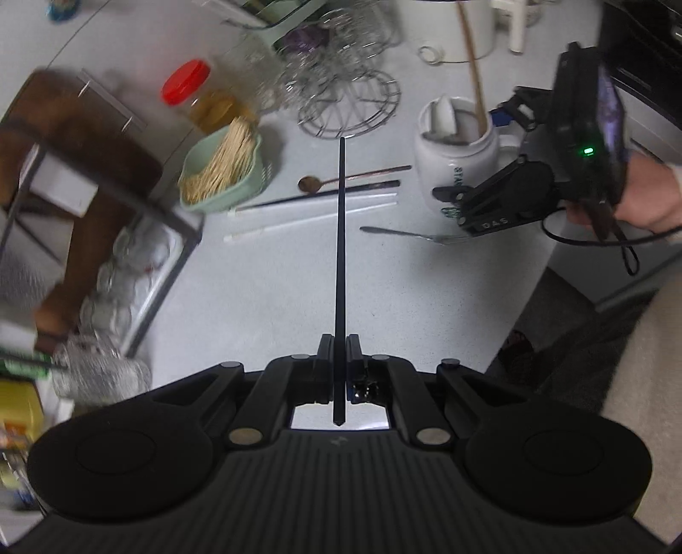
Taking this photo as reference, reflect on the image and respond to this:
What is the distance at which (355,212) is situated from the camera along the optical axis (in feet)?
1.302

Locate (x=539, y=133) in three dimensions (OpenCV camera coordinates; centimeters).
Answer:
(16.0, -10.9, 20.4)

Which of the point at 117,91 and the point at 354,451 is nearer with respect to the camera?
the point at 354,451

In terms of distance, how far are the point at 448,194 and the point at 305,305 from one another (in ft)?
0.678

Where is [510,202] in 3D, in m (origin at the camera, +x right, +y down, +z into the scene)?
(0.128, -0.049, 0.212)

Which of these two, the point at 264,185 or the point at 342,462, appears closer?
the point at 342,462

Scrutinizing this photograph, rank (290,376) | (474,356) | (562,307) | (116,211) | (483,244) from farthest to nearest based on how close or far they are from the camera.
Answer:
(562,307), (116,211), (483,244), (474,356), (290,376)

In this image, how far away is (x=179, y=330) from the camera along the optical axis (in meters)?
0.433

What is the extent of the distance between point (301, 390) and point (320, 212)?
334 millimetres

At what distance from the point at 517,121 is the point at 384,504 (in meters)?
0.314

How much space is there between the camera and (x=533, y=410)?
6.2 centimetres

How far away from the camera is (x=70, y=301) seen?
389 mm

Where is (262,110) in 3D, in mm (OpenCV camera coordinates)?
(-138, -281, 507)

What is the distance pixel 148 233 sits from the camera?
0.446 m

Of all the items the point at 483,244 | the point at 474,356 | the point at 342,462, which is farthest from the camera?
the point at 483,244

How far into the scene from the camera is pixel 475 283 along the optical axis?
32.6 centimetres

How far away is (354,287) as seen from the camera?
0.368m

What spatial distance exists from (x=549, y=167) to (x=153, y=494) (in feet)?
0.868

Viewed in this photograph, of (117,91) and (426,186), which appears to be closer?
(426,186)

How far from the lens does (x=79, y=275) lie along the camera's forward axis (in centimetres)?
39.0

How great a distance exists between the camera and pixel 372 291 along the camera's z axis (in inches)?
14.16

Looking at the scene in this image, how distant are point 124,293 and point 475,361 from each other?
52.0cm

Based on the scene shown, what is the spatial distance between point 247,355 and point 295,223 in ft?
0.602
